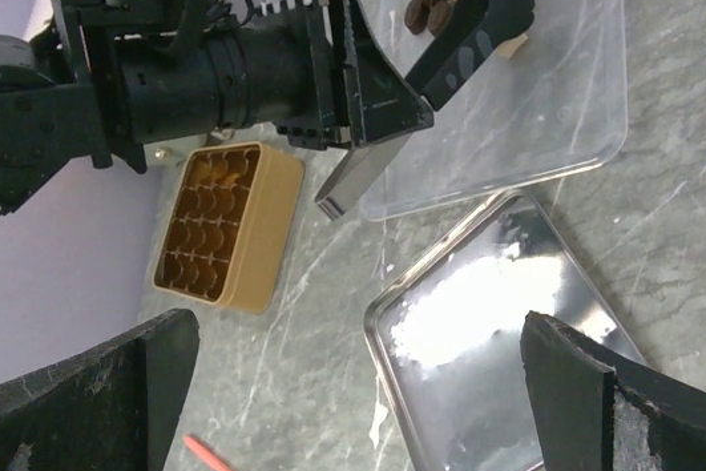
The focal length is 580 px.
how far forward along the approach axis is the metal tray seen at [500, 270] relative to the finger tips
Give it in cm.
18.6 cm along the approach axis.

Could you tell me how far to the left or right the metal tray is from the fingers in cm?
Should be 9.5 cm right.

